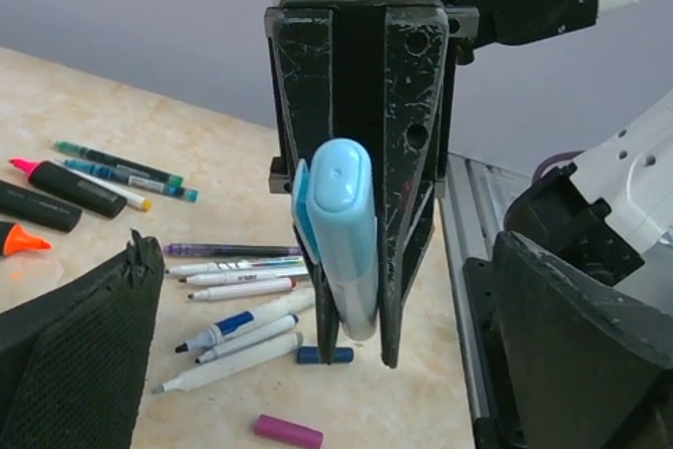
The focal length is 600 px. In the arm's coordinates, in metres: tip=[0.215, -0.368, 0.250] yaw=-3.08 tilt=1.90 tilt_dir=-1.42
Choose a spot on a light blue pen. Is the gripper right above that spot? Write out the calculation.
Light blue pen: pixel (335, 221)
Going straight down, the gripper lands at: (331, 247)
Offset right in the picture ≈ -0.001 m
Offset up in the picture ≈ -0.005 m (measured parallel to the ground, though from here the point appears above the landing spot)
Picture right, in the arm's axes = (cos(yaw), sin(yaw)) = (cos(-3.08), sin(-3.08)) = (-0.998, -0.062)
Picture up, in the arm's axes = (-sin(yaw), cos(yaw)) = (0.062, -0.998)
Move = offset right · picture right + offset up · picture up = -0.001 · (-0.998, -0.062) + (-0.005) · (0.062, -0.998) = (0.001, 0.005) m
Target = tip + move = (0.215, -0.368) + (0.001, 0.005) = (0.216, -0.363) m
Distance to move = √(0.001² + 0.005²) = 0.005 m
Lined up (within 0.02 m)? 0.005 < 0.02, so yes
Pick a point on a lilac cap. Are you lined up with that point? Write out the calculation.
Lilac cap: pixel (274, 427)
Going straight down, the gripper lands at: (331, 247)
Offset right in the picture ≈ 0.025 m (measured parallel to the ground, though from here the point appears left of the landing spot)
Offset up in the picture ≈ 0.116 m (measured parallel to the ground, though from here the point appears below the landing spot)
Picture right, in the arm's axes = (cos(yaw), sin(yaw)) = (cos(-3.08), sin(-3.08)) = (-0.998, -0.062)
Picture up, in the arm's axes = (-sin(yaw), cos(yaw)) = (0.062, -0.998)
Move = offset right · picture right + offset up · picture up = 0.025 · (-0.998, -0.062) + 0.116 · (0.062, -0.998) = (-0.018, -0.117) m
Target = tip + move = (0.215, -0.368) + (-0.018, -0.117) = (0.197, -0.485) m
Distance to move = √((-0.018)² + (-0.117)²) = 0.118 m
Lined up (within 0.02 m)? 0.118 ≥ 0.02, so no
